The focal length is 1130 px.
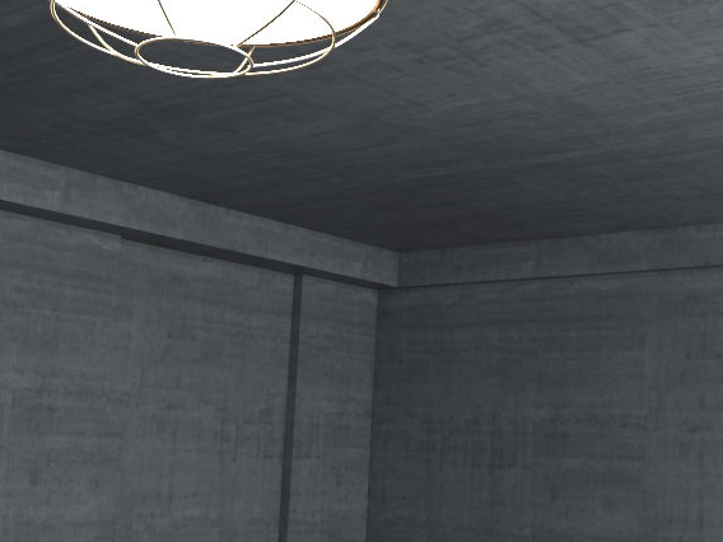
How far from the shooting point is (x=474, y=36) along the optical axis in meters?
7.98

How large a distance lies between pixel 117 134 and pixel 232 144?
3.61ft

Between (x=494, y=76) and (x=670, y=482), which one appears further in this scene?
(x=670, y=482)

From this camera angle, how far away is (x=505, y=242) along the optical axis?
15.6 metres

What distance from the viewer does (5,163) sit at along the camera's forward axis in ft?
39.6

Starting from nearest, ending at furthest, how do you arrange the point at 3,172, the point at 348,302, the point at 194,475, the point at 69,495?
the point at 3,172, the point at 69,495, the point at 194,475, the point at 348,302

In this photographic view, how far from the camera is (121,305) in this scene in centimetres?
1391

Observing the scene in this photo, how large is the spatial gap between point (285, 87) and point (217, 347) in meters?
6.31

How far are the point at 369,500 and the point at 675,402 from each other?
5.13 meters

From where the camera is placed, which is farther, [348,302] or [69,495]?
[348,302]

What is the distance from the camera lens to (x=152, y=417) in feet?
46.4

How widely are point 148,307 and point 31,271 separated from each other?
179 centimetres

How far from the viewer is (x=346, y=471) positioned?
16.5 m

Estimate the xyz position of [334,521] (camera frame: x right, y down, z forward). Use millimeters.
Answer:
(-391, 3605, 16225)

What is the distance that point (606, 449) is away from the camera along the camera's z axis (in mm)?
14314

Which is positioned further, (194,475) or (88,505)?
(194,475)

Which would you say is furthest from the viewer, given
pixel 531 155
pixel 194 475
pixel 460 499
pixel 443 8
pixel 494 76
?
pixel 460 499

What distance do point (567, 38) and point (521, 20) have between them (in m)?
0.46

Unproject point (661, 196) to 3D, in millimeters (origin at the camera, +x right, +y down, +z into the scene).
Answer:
(3333, -829, 12409)

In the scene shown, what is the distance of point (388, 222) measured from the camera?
48.1 ft

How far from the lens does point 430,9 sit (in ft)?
24.8

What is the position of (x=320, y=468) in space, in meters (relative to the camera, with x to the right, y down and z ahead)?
(-0.59, 2.82, 16.09)

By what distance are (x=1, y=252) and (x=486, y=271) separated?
6.53 meters
